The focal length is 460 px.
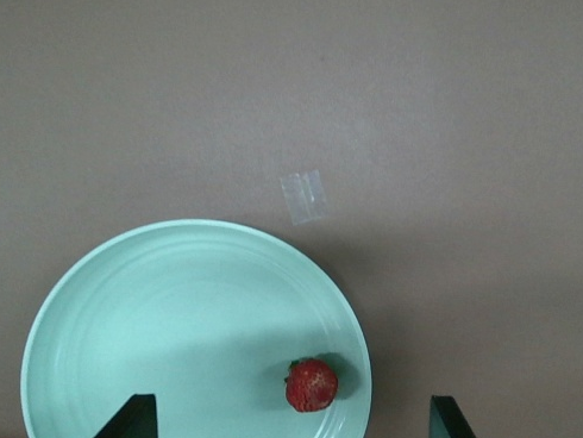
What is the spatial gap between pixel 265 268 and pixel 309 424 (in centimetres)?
10.2

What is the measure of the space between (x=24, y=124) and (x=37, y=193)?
42mm

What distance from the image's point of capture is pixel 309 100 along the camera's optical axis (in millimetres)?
281

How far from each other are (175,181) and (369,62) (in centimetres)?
13.8

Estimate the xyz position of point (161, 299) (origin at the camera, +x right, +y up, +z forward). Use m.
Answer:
(-0.079, -0.049, 0.284)

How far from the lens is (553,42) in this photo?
27.3 centimetres

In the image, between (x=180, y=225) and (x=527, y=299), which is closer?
(x=180, y=225)

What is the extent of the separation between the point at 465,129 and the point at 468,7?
0.239ft

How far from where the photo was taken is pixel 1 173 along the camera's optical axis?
0.289 m

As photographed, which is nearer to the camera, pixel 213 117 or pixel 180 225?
pixel 180 225

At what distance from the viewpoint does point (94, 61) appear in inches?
11.17

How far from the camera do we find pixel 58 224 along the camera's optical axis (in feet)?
0.948

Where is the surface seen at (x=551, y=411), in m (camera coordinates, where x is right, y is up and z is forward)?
(0.169, -0.125, 0.284)

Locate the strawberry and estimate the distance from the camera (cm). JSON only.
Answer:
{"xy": [311, 385], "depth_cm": 25.7}

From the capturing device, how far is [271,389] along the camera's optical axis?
11.21 inches

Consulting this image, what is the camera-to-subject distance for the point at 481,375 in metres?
0.284

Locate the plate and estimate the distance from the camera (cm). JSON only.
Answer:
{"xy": [143, 321], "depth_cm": 28.5}

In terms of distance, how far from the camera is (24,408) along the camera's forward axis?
265mm
